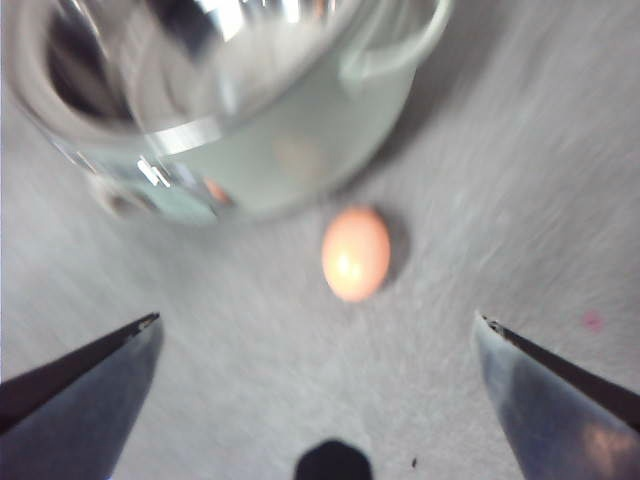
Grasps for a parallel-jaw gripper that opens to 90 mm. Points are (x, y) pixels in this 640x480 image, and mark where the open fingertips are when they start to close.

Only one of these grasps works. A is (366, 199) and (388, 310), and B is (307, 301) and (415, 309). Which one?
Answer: A

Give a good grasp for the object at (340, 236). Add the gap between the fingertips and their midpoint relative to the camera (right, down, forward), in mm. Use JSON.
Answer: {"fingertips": [[316, 257], [408, 255]], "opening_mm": 63, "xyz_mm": [22, 12, 301]}

